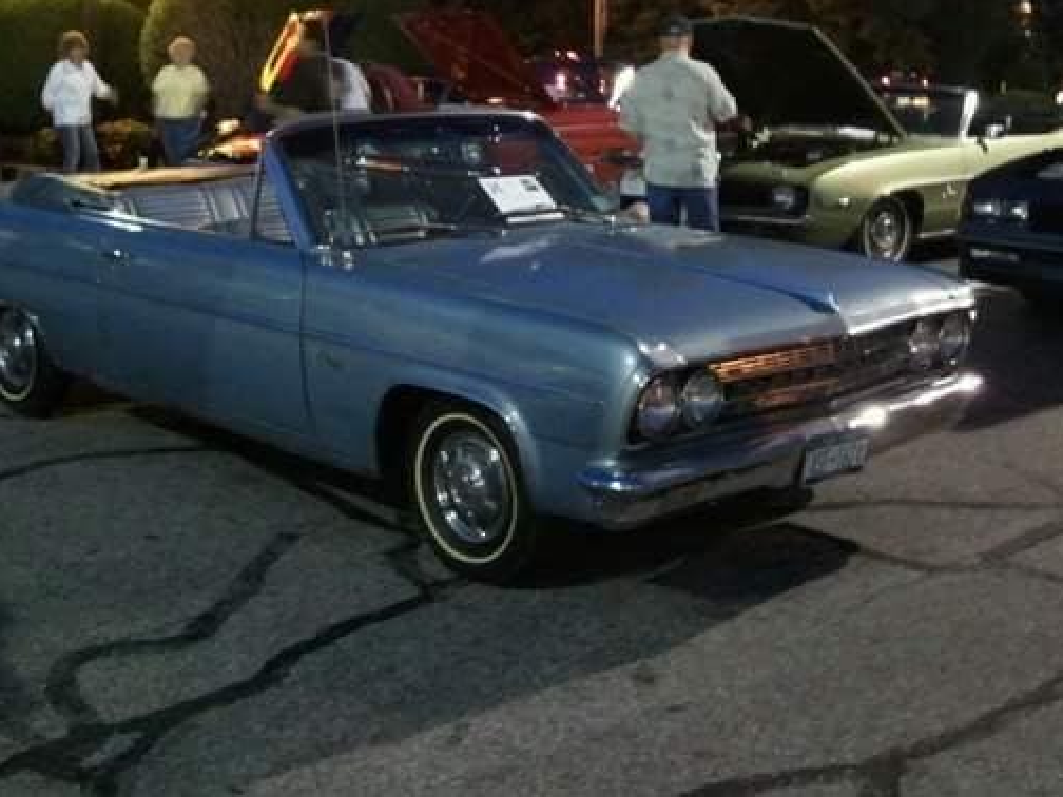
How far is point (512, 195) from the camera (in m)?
6.176
